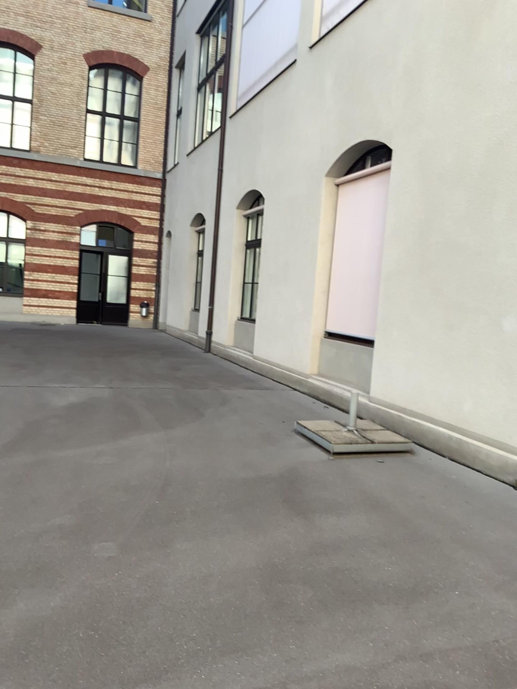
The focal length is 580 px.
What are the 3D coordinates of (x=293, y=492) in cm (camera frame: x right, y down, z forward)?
(24, 108, 416)

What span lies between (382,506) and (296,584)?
53.3 inches

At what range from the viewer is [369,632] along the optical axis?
97.5 inches

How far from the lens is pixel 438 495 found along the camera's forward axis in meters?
4.32

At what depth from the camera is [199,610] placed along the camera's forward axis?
2.56 metres

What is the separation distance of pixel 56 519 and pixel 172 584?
1.06 meters

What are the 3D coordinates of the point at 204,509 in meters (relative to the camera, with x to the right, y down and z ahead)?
(-0.36, 1.08, 3.76)

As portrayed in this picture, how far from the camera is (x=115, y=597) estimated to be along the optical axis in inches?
103

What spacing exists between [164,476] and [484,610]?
2.41 metres

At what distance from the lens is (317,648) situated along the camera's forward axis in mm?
2346

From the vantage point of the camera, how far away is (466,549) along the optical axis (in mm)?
3393

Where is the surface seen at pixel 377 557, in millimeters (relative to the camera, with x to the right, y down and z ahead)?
(651, 1192, 3209)

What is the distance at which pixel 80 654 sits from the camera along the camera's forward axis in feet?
7.31

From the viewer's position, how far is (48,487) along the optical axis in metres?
3.97

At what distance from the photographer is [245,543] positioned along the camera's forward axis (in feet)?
10.7
